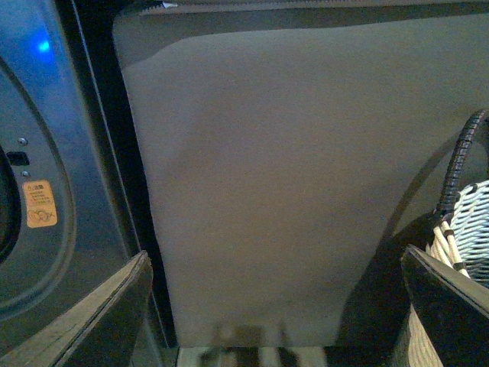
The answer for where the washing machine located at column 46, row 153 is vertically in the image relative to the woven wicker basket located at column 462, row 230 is up.
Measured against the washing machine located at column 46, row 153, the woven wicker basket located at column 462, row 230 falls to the right in the image.
